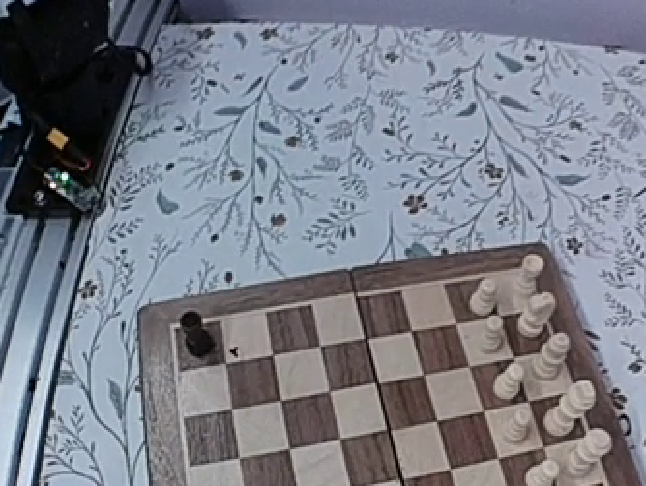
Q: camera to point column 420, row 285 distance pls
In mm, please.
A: 428
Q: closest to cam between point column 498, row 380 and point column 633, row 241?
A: point column 498, row 380
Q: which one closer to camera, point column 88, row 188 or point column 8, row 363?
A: point column 8, row 363
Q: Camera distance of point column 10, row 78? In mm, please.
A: 462
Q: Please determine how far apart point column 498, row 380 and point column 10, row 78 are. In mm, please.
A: 413
